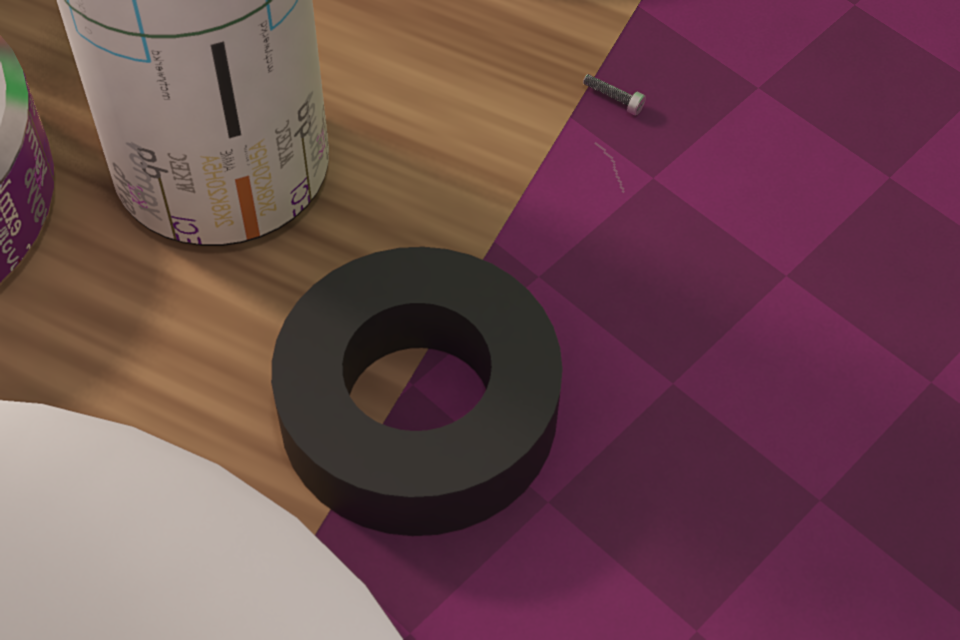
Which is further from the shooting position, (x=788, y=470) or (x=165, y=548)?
(x=788, y=470)

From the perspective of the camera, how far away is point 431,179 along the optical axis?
14.71 inches

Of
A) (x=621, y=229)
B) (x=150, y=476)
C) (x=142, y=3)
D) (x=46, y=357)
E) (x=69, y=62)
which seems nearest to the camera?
(x=142, y=3)

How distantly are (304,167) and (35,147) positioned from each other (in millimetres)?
62

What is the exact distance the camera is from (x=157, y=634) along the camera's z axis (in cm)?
29.9

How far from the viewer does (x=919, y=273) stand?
0.36m

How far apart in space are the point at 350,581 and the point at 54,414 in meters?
0.07

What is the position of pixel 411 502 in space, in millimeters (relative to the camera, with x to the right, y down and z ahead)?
(-14, 37, 308)

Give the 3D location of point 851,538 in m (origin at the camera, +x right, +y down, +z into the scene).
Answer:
(0.080, 0.047, 0.323)

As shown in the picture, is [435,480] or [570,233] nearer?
[435,480]

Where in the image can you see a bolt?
(617,94)

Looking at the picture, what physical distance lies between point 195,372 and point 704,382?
116 mm

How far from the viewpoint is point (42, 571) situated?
30.6 cm

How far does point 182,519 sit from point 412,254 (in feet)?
0.26

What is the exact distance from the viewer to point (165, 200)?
0.34 m

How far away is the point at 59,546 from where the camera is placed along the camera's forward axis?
0.31 m

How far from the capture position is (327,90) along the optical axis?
0.39 meters

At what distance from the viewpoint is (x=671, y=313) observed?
353 millimetres
